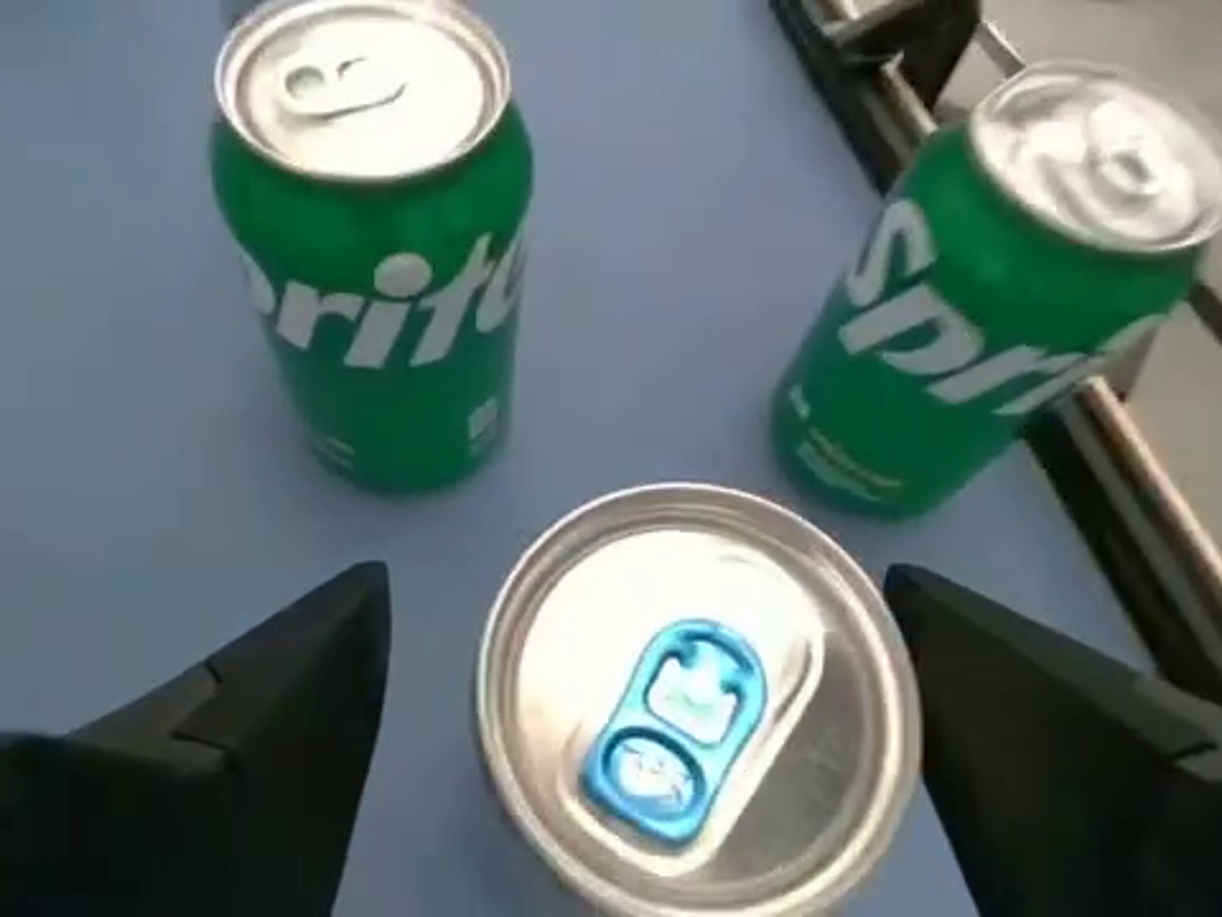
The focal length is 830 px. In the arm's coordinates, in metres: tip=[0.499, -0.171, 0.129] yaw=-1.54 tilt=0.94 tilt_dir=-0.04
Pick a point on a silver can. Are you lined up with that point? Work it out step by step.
Silver can: at (696, 699)
Going straight down, the gripper lands at: (646, 606)
Offset right in the image ≈ 0.003 m
Offset up in the image ≈ -0.016 m
Image right, in the arm's axes = (cos(yaw), sin(yaw)) = (cos(-1.54), sin(-1.54)) = (0.031, -1.000)
Image up, in the arm's axes = (-sin(yaw), cos(yaw)) = (1.000, 0.031)
Move = offset right × image right + offset up × image up = 0.003 × (0.031, -1.000) + (-0.016) × (1.000, 0.031) = (-0.016, -0.003) m
Goal = tip + move = (0.499, -0.171) + (-0.016, -0.003) = (0.483, -0.174) m
Distance to move = √((-0.016)² + (-0.003)²) = 0.016 m
Lined up (within 0.02 m)? 0.016 < 0.02, so yes
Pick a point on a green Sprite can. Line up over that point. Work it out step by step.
Green Sprite can: at (372, 166)
Going straight down, the gripper lands at: (646, 606)
Offset right in the image ≈ -0.045 m
Offset up in the image ≈ 0.075 m
Image right, in the arm's axes = (cos(yaw), sin(yaw)) = (cos(-1.54), sin(-1.54)) = (0.031, -1.000)
Image up, in the arm's axes = (-sin(yaw), cos(yaw)) = (1.000, 0.031)
Move = offset right × image right + offset up × image up = -0.045 × (0.031, -1.000) + 0.075 × (1.000, 0.031) = (0.074, 0.047) m
Goal = tip + move = (0.499, -0.171) + (0.074, 0.047) = (0.573, -0.124) m
Distance to move = √(0.074² + 0.047²) = 0.088 m
Lined up already (within 0.02 m)? 0.088 ≥ 0.02, so no
